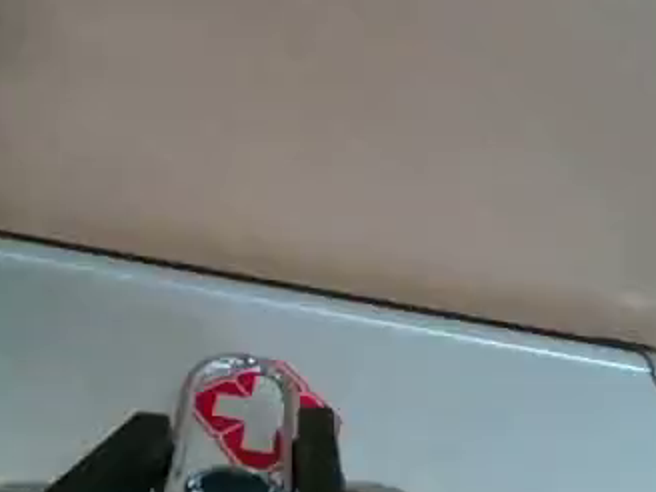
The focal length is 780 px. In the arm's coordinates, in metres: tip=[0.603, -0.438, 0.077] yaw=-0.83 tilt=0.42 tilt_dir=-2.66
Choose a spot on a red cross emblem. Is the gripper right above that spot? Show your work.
Red cross emblem: pixel (243, 415)
Spot straight below the gripper: (230, 446)
Gap right in the image ≈ 0.000 m
Gap up in the image ≈ -0.006 m (as if seen from straight overhead; perspective puts the point's pixel above the landing spot)
Image right, in the arm's axes = (cos(yaw), sin(yaw)) = (cos(-0.83), sin(-0.83)) = (0.675, -0.738)
Image up, in the arm's axes = (-sin(yaw), cos(yaw)) = (0.738, 0.675)
Move = gap right × image right + gap up × image up = 0.000 × (0.675, -0.738) + (-0.006) × (0.738, 0.675) = (-0.004, -0.004) m
Goal = tip + move = (0.603, -0.438) + (-0.004, -0.004) = (0.599, -0.442) m
Distance to move = √((-0.004)² + (-0.004)²) = 0.006 m
Lined up (within 0.02 m)? 0.006 < 0.02, so yes
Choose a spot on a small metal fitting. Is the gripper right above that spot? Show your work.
Small metal fitting: pixel (231, 475)
Spot straight below the gripper: (230, 446)
Gap right in the image ≈ 0.002 m
Gap up in the image ≈ 0.009 m (as if seen from straight overhead; perspective puts the point's pixel below the landing spot)
Image right, in the arm's axes = (cos(yaw), sin(yaw)) = (cos(-0.83), sin(-0.83)) = (0.675, -0.738)
Image up, in the arm's axes = (-sin(yaw), cos(yaw)) = (0.738, 0.675)
Move = gap right × image right + gap up × image up = 0.002 × (0.675, -0.738) + 0.009 × (0.738, 0.675) = (0.008, 0.005) m
Goal = tip + move = (0.603, -0.438) + (0.008, 0.005) = (0.611, -0.433) m
Distance to move = √(0.008² + 0.005²) = 0.009 m
Lined up (within 0.02 m)? 0.009 < 0.02, so yes
